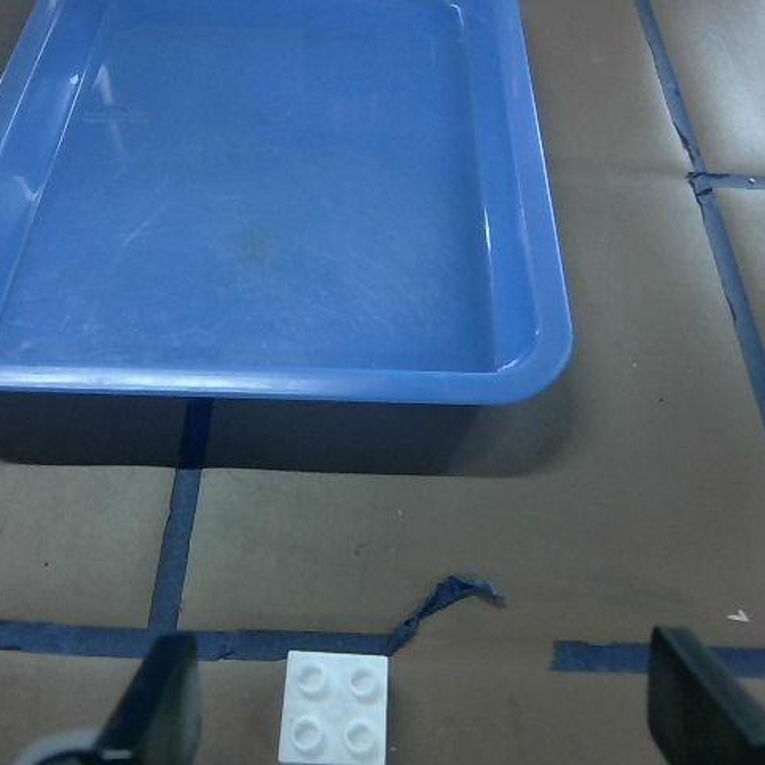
Operator: What's the horizontal offset of the block from the tool tip in this view?
Robot: left: 0.021 metres
Operator: By how much should the gripper move forward to bring its tips level with the block?
Robot: 0.063 metres
